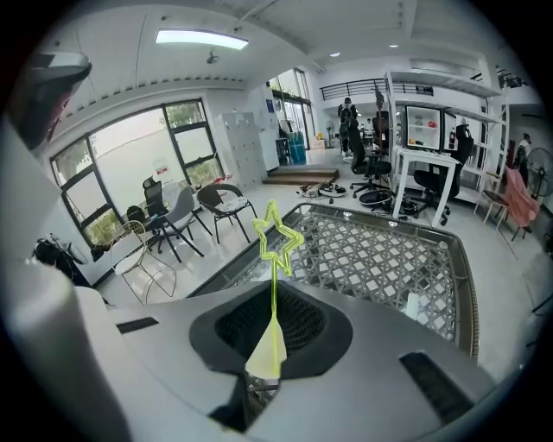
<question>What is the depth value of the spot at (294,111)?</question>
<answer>4.40 metres</answer>
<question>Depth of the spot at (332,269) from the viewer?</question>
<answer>0.31 metres</answer>
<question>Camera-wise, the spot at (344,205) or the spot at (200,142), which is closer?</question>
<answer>the spot at (344,205)</answer>
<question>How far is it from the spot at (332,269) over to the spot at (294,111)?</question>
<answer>6.10 metres</answer>
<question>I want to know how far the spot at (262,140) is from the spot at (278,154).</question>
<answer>0.98 metres</answer>
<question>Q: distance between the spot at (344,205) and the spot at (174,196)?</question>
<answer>2.79 metres</answer>
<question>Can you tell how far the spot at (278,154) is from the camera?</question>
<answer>3.97 metres</answer>
